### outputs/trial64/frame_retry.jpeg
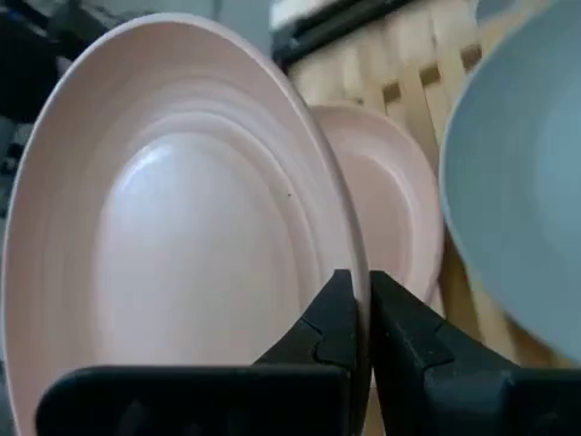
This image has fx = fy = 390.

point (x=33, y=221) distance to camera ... 0.200 meters
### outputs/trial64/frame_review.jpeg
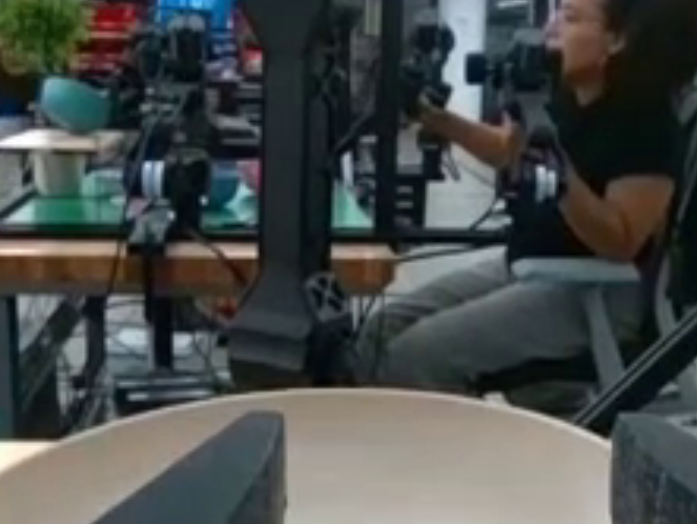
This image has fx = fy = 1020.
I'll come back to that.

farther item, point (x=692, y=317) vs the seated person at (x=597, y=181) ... the seated person at (x=597, y=181)
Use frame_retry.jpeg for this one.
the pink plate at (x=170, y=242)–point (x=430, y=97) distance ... 0.173 meters
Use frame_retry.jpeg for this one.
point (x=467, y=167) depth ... 0.175 meters
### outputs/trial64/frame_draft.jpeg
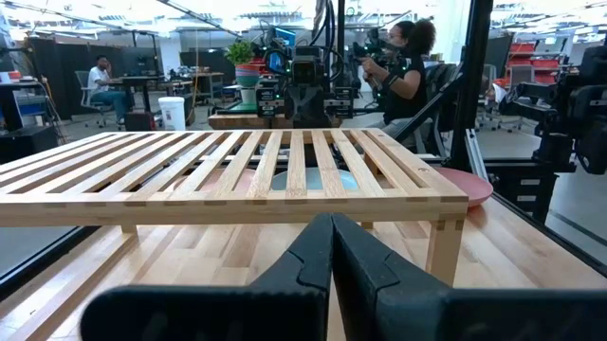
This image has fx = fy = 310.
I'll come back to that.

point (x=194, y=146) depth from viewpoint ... 0.365 meters
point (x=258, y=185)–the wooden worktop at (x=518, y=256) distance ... 0.400 meters
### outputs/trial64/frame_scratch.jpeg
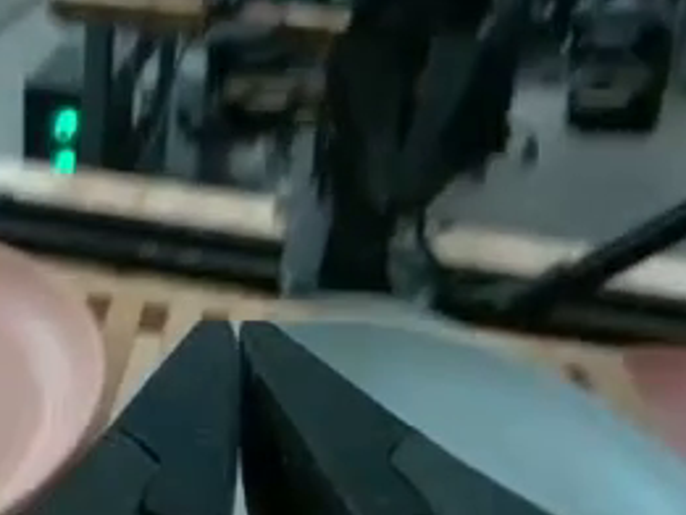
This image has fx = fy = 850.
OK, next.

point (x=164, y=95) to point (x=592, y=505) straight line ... 2.280 meters
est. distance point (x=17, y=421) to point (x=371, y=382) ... 0.142 meters
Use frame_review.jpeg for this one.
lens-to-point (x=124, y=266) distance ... 1.727 meters
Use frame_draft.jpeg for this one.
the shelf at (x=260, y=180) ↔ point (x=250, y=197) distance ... 0.031 meters
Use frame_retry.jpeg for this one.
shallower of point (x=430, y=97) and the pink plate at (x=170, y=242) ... the pink plate at (x=170, y=242)
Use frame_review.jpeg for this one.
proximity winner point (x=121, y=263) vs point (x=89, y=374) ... point (x=121, y=263)
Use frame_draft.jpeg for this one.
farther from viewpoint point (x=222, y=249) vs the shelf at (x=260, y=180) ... point (x=222, y=249)
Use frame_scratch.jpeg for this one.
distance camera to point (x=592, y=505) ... 0.315 meters
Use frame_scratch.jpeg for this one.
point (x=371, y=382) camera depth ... 0.356 meters
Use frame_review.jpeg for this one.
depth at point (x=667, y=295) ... 2.058 meters
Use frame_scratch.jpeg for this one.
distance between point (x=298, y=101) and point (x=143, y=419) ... 0.337 meters
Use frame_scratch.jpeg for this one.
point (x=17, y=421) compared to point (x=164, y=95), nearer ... point (x=17, y=421)
